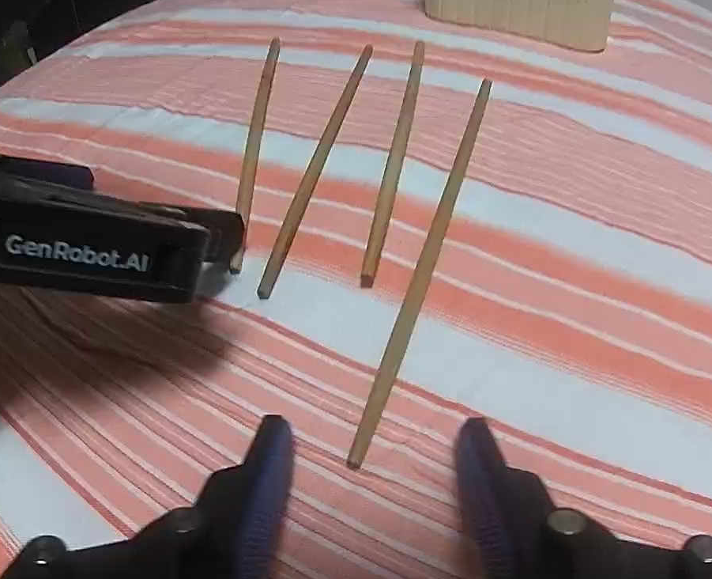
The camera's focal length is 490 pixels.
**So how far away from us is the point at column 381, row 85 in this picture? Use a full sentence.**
The estimated depth of the point at column 381, row 85 from the camera is 27.5 cm.

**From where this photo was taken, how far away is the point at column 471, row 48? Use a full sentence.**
In this image, the depth of the point at column 471, row 48 is roughly 31.8 cm.

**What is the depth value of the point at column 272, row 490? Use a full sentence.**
The camera is separated from the point at column 272, row 490 by 9.6 cm.

